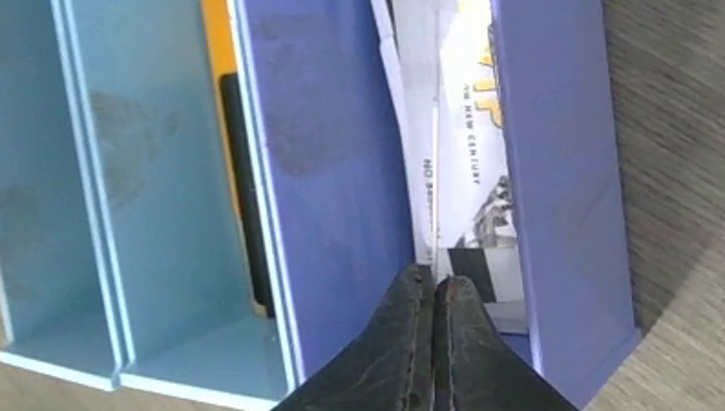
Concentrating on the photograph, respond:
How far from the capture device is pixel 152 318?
27.4 centimetres

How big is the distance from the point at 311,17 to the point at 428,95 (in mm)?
41

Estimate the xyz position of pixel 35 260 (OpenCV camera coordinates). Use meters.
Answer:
(-0.124, 0.021, 0.319)

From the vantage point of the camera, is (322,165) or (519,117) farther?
(322,165)

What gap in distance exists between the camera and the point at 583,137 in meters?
0.20

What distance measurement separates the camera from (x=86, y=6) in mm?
254

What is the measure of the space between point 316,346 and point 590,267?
7.8cm

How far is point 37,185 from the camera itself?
32.0 centimetres

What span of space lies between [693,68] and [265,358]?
0.15 metres

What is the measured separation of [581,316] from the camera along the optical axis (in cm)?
19.5

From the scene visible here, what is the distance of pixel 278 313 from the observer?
22.0 centimetres

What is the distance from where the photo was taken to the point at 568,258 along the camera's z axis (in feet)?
0.62

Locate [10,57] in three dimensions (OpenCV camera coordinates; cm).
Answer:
(-13.1, -5.6, 31.1)

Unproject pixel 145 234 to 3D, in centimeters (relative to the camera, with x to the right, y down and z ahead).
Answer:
(-7.1, 1.0, 27.2)

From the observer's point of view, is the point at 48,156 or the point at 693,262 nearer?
the point at 693,262

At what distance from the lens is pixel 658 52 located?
21.2 centimetres

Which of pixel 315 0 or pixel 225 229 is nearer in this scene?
pixel 315 0

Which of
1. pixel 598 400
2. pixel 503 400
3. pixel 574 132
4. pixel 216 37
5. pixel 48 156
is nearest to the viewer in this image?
pixel 503 400

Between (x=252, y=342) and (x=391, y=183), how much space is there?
7.4 centimetres

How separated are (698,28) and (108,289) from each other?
0.20m

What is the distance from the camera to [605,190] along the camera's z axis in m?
0.21

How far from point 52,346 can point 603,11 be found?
231 mm

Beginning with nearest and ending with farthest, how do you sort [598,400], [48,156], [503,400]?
[503,400] → [598,400] → [48,156]
